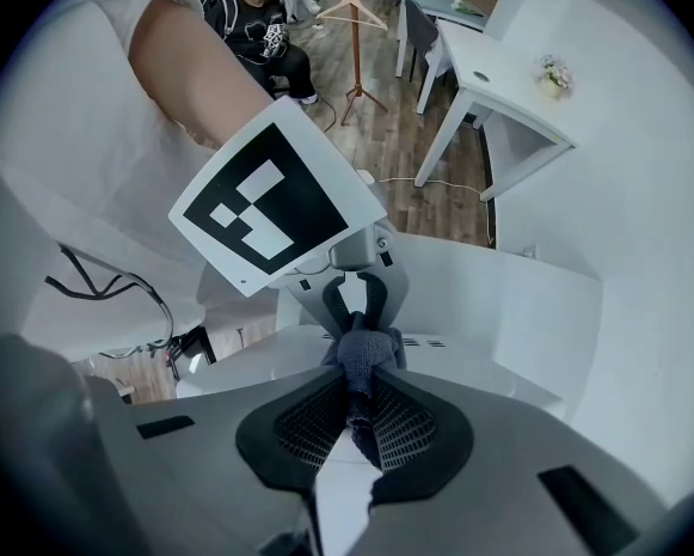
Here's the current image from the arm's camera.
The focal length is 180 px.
Operator: In this picture, how far from the camera is pixel (411, 150), in meters? Tell me briefly.
Robot: Approximately 1.124 meters.
Operator: please estimate depth for pixel (501, 185)
(in meters) Answer in a sentence.
Robot: Pixel (501, 185) sits about 0.857 meters away.
Operator: Is pixel (397, 133) nearer to the camera than pixel (278, 200), or the other way round? Answer in a sentence.
Robot: I'd say pixel (278, 200).
Operator: Of the two, pixel (424, 170) and pixel (419, 188), which one is farther back? Answer in a sentence.
Robot: Pixel (419, 188), it's more distant.
